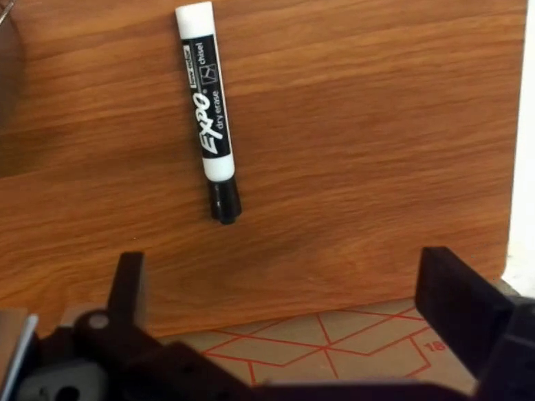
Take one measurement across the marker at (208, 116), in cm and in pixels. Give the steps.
Real span ≈ 11.9 cm
Endpoints: (193, 4), (224, 223)
Span in pixels = √((224 - 193)² + (223 - 4)²) = 221 px
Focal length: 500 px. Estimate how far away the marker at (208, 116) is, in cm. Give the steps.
Distance from the camera = focal length × real span / span in pixels = 500 × 11.9 / 221 = 26.9 cm
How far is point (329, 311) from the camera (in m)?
0.334
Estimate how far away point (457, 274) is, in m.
0.134
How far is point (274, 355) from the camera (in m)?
0.311
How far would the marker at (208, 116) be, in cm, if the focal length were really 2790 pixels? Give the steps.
Distance from the camera = focal length × real span / span in pixels = 2790 × 11.9 / 221 = 150.2 cm
